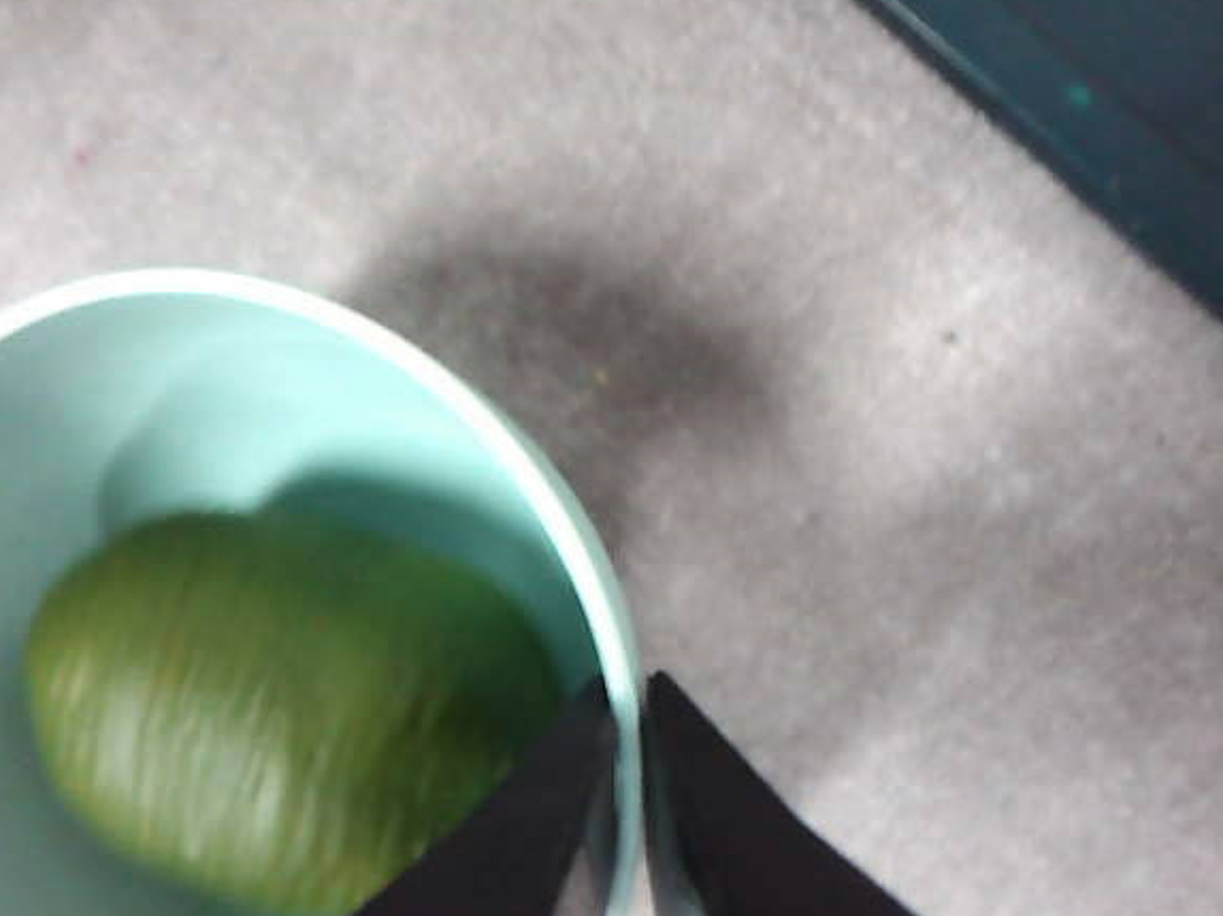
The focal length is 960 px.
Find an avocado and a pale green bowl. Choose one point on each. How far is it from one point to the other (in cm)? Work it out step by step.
Avocado: at (275, 701), depth: about 12.2 cm
Pale green bowl: at (120, 399), depth: about 14.1 cm
Gap in the image plane: about 5.0 cm
Depth gap = 14.1 - 12.2 = 1.9 cm
Straight-line distance = sqrt(gap in the image plane^2 + depth gap^2) = sqrt(5.0^2 + 1.9^2) = 5.3 cm
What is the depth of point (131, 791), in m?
0.121
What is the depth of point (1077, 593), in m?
0.150
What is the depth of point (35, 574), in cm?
14.8
